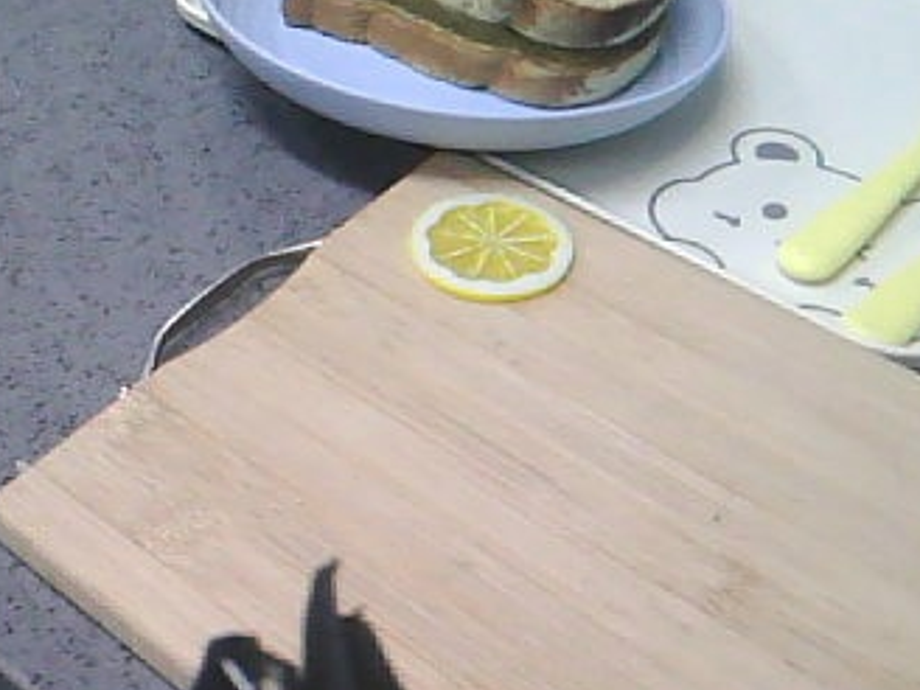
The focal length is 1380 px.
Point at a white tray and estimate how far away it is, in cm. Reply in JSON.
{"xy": [859, 26], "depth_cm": 62.2}
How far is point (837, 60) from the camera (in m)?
0.605
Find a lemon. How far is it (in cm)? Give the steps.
Location: (486, 248)
Edge pixels: (410, 248), (573, 248)
Size in pixels = 573 - 410 = 163 px
True size ≈ 5.8 cm
Distance from the camera = focal length * true size / size in pixels = 1380 * 5.8 / 163 = 49.1 cm
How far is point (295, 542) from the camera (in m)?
0.407
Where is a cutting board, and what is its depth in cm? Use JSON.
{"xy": [792, 643], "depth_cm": 38.1}
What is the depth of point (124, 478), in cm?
42.5
